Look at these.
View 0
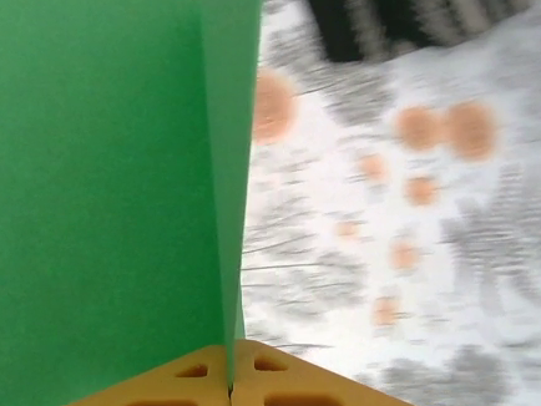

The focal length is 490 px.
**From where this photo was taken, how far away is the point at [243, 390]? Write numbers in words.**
Seven centimetres.

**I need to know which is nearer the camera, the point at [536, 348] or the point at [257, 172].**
The point at [257, 172].

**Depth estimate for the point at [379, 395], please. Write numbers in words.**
Seven centimetres.

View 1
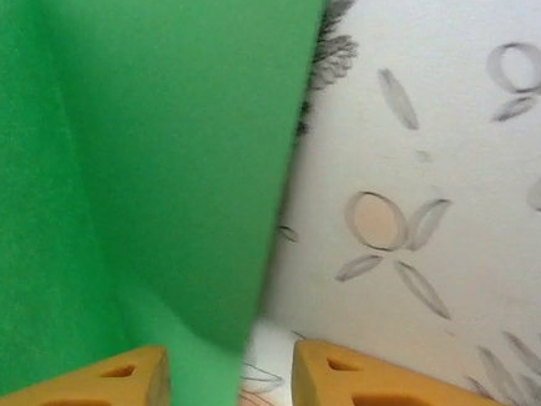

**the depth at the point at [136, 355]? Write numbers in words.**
Eight centimetres.

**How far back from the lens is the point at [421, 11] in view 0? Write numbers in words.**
Thirty-one centimetres.

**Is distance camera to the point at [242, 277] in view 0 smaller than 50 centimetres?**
Yes.

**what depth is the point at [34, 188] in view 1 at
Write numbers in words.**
Ten centimetres.

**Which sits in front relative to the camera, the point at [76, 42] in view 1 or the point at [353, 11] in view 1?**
The point at [353, 11] in view 1.

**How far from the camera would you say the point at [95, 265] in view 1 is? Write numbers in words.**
Eleven centimetres.

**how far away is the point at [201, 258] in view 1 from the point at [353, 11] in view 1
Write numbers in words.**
Six centimetres.

